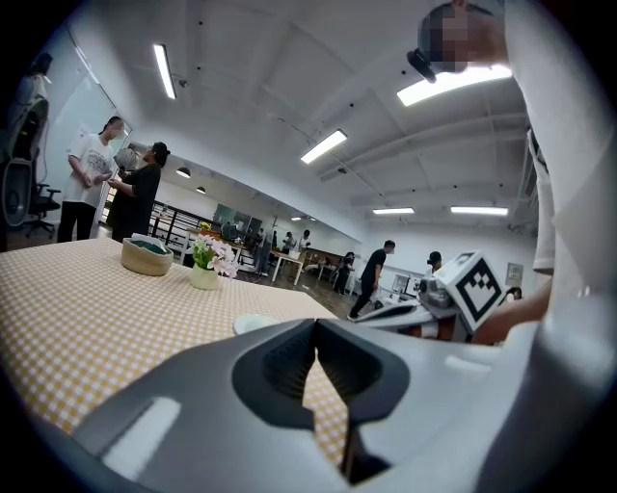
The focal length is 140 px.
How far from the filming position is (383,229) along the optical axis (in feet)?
17.41

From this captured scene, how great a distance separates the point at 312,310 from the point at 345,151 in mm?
3520

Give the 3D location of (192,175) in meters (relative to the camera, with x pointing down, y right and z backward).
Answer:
(-2.647, -4.395, -4.211)

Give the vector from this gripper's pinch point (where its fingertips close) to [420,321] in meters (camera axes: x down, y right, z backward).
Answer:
(0.032, 0.117, -0.021)

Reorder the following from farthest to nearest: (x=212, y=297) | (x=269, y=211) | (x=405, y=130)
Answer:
(x=269, y=211) > (x=405, y=130) > (x=212, y=297)

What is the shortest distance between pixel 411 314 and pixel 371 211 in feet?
18.46

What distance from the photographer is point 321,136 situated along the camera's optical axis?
2.77 meters

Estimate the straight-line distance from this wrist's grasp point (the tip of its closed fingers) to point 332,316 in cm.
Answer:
66.2

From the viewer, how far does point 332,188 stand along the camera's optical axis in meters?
4.60

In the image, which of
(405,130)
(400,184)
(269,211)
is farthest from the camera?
(269,211)

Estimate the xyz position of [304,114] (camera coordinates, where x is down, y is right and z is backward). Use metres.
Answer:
(-2.671, -0.128, -2.320)

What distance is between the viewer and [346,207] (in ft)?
16.44

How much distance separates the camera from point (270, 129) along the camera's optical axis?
2.88m

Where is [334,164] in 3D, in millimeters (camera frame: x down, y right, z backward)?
(-2202, 626, -3541)

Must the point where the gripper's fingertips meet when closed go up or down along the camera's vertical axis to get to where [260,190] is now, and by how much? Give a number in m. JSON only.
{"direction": "up", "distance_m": 1.478}

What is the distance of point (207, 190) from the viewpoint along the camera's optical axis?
4.44 metres

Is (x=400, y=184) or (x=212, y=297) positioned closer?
(x=212, y=297)

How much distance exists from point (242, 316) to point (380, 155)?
355.4 cm

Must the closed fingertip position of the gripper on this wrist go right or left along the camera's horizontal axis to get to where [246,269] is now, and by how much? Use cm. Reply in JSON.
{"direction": "left", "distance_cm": 163.1}

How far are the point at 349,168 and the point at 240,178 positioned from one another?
252.7 centimetres

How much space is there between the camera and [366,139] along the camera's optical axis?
2.46 meters

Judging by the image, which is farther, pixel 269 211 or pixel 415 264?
pixel 269 211

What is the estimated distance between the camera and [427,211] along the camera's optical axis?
12.195 feet

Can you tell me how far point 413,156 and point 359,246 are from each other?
380.7 cm

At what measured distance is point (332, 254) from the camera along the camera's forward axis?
565.5cm

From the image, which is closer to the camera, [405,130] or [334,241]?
[405,130]

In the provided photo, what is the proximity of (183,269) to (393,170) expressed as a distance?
403.4 cm
